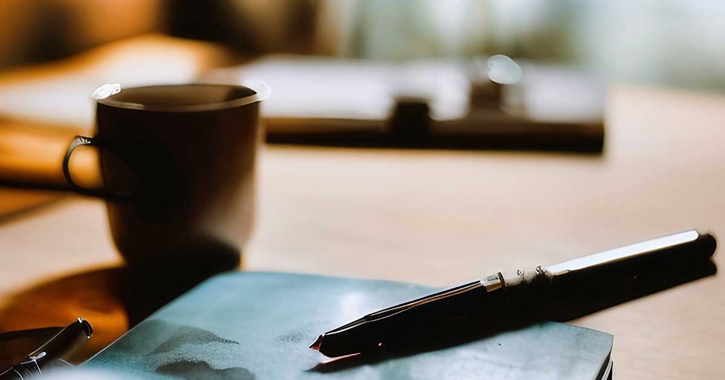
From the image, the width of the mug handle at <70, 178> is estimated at 0.026 metres.
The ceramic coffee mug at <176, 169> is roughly 0.091 metres across.
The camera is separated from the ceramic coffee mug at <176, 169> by 0.506 metres.
